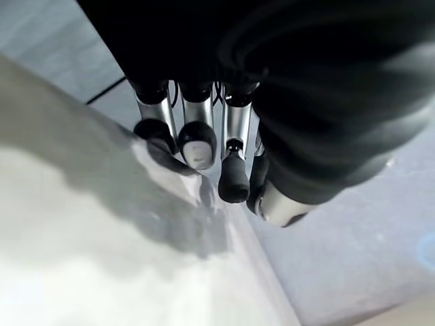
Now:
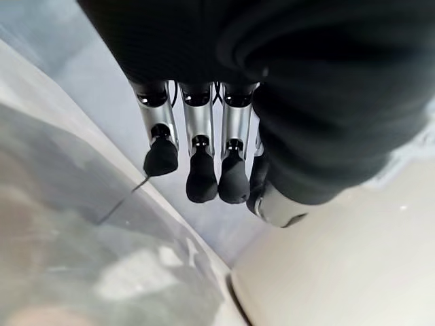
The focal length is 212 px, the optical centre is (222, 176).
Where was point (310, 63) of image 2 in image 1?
on the gripper
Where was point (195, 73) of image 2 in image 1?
on the gripper
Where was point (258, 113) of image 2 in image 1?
on the gripper
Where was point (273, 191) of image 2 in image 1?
on the gripper
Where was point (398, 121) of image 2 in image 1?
on the gripper
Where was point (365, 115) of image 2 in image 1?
on the gripper
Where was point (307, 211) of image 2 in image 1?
on the gripper
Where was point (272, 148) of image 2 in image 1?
on the gripper
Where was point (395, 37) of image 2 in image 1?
on the gripper
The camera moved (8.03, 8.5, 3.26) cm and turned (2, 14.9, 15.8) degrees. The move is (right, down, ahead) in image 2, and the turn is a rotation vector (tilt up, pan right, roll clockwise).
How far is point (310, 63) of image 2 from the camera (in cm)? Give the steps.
Same point in image 1: it moves with the camera, so can't triangulate
Depth: about 4.6 cm
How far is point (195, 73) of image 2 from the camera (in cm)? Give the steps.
Same point in image 1: it moves with the camera, so can't triangulate
Depth: about 6.7 cm
